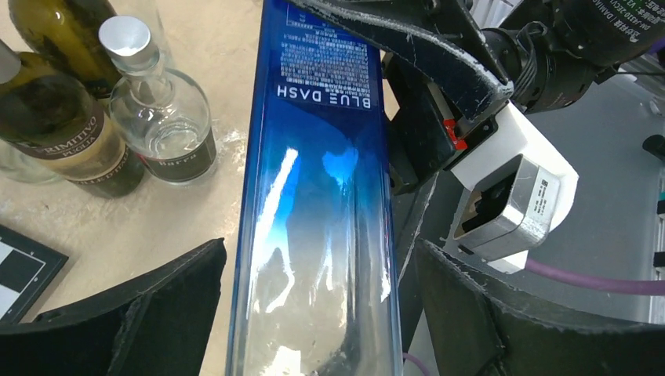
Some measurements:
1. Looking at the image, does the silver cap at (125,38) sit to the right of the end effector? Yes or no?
No.
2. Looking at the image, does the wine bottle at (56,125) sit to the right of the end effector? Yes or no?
No.
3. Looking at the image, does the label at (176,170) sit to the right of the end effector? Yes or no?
No.
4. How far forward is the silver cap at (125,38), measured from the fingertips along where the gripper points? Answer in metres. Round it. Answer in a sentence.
The forward offset of the silver cap at (125,38) from the gripper's fingertips along the gripper's axis is 0.16 m.
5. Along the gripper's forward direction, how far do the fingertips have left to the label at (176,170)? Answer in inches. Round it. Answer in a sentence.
The remaining forward travel before the fingers are even with the label at (176,170) is 7 in.
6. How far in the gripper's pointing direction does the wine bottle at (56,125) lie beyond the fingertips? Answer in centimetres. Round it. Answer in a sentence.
The approach depth from the fingertips to the wine bottle at (56,125) is about 13 cm.
